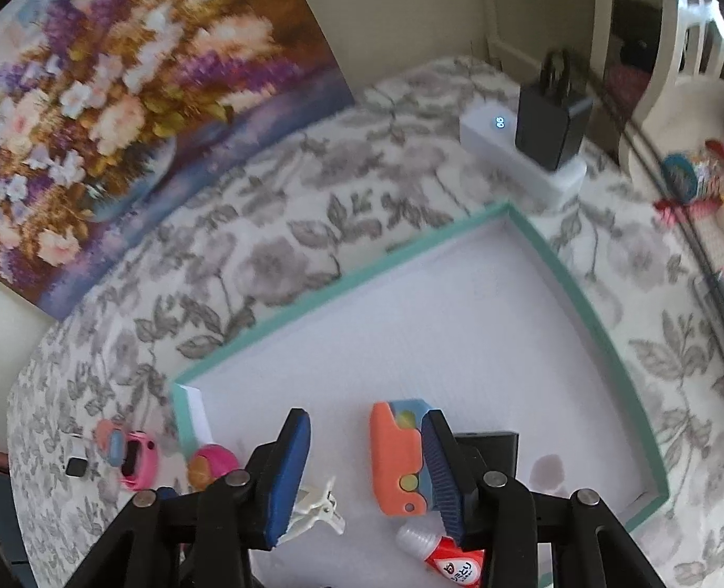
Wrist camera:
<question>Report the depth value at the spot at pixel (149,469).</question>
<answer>Somewhere near 22.2cm.</answer>
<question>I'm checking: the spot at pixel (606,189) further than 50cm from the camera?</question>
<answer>no</answer>
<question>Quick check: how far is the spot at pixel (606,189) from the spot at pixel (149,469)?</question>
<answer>I get 49.8cm.</answer>
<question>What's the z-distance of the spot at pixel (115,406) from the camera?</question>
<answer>27.5cm.</answer>
